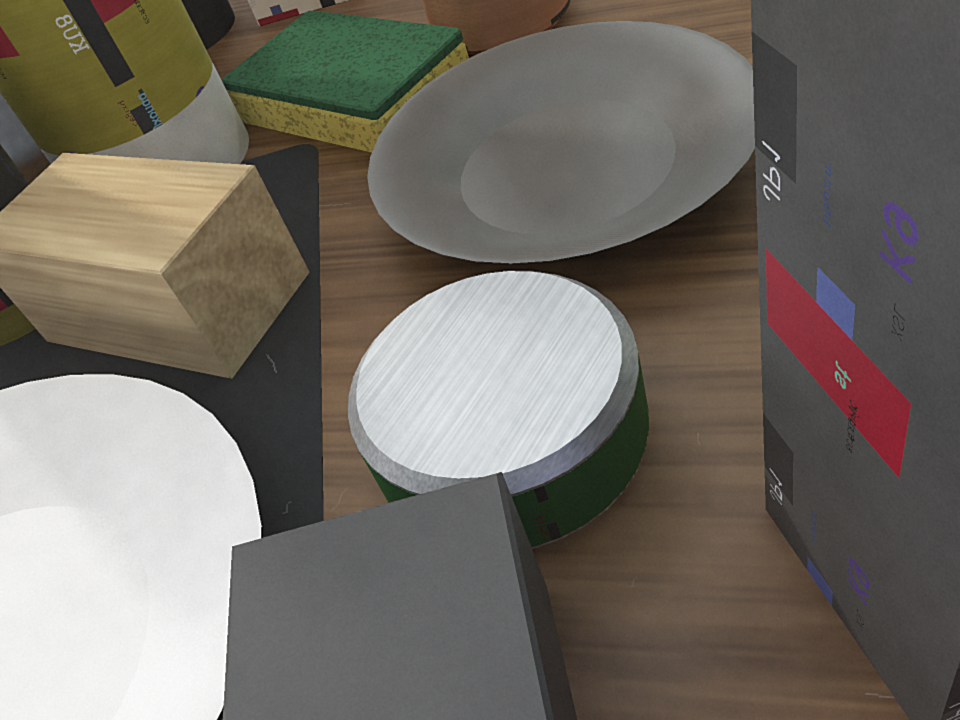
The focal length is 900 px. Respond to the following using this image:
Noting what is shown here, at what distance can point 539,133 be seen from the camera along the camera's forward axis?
1.246 ft

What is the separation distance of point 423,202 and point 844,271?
0.229m

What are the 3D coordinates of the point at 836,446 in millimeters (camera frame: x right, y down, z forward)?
(70, 17, 176)

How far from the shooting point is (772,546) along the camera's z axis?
0.768 ft

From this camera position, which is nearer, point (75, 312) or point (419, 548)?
point (419, 548)

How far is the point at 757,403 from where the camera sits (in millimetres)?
265

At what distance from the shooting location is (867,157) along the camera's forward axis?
12.4 centimetres

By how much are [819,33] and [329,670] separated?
142mm

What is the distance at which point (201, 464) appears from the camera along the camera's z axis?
0.914 ft

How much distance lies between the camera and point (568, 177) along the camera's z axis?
1.163ft

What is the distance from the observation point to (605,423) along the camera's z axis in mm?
233

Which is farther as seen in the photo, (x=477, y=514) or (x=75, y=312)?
(x=75, y=312)

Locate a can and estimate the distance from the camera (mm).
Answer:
(506, 398), 244 mm

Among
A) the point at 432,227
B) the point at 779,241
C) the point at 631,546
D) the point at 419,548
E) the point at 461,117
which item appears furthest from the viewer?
the point at 461,117

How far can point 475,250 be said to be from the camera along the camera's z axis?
1.034 feet

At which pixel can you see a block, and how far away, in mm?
[150, 259], 297 mm

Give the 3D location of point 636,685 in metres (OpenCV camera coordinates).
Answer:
(0.038, 0.079, 0.219)

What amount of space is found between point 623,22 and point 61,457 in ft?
0.937
